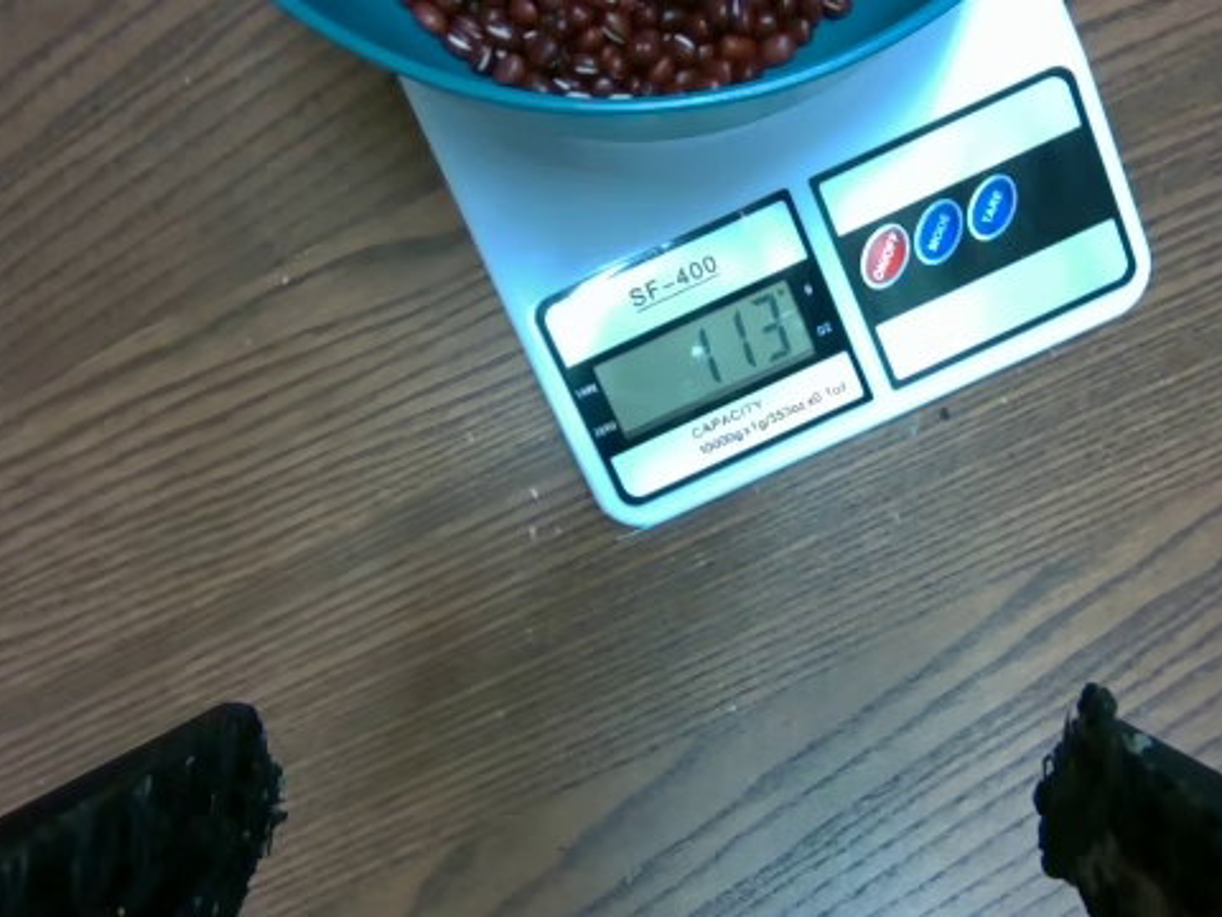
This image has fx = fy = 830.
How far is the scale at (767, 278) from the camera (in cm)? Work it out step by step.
True span ≈ 15.2 cm
Edges: (510, 313), (1085, 57)
Span in the image = √((1085 - 510)² + (313 - 57)²) = 629 px
Depth = focal length · true span / span in the image = 830 · 15.2 / 629 = 20.1 cm
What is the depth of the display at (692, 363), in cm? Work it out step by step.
True span ≈ 5.2 cm
Edges: (609, 401), (800, 316)
Span in the image = √((800 - 609)² + (401 - 316)²) = 209 px
Depth = focal length · true span / span in the image = 830 · 5.2 / 209 = 20.7 cm
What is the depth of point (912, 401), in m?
0.21
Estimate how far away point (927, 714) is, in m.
0.23
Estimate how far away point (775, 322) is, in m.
0.20
